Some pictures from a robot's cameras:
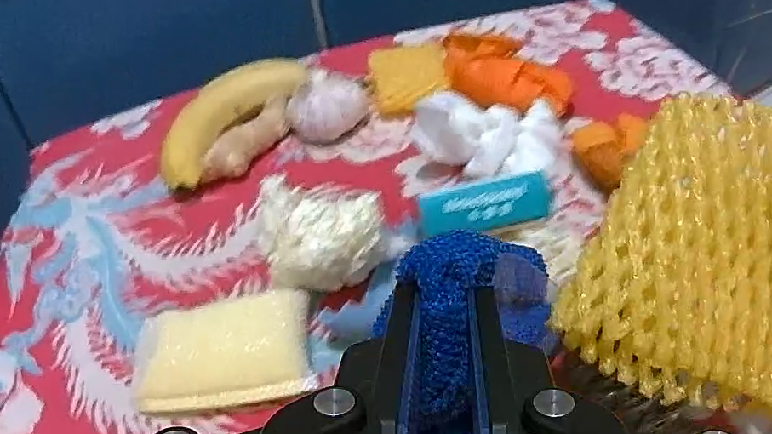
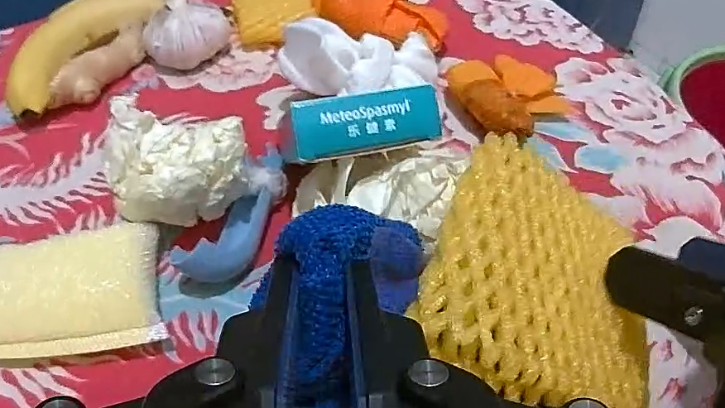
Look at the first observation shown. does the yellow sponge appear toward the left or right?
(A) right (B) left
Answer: B
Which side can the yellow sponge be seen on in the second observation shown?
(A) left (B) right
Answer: B
